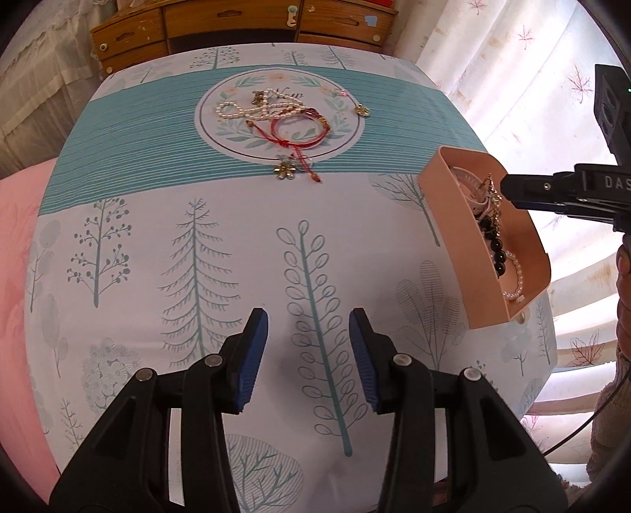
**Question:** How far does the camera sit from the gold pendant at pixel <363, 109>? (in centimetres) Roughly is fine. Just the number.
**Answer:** 26

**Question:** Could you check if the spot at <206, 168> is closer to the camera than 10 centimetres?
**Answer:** no

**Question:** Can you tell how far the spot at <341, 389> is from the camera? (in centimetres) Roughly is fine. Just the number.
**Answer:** 15

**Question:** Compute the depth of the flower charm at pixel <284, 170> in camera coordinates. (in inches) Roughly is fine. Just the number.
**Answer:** 8

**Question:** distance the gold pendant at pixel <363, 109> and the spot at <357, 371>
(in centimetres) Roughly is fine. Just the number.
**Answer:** 29

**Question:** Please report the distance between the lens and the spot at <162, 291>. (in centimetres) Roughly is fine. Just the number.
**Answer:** 16

